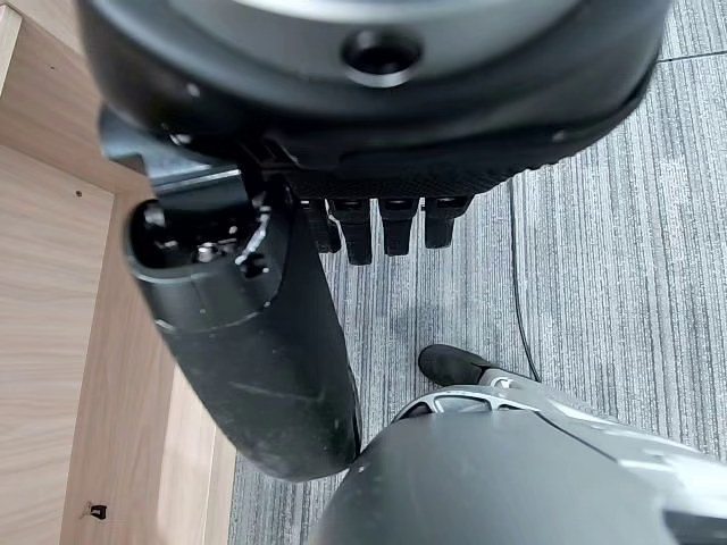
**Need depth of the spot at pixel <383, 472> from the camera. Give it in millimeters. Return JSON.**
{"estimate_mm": 87}

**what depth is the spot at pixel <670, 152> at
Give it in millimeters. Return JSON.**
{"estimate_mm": 528}

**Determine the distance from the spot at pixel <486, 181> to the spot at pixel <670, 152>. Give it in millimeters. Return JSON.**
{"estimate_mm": 666}

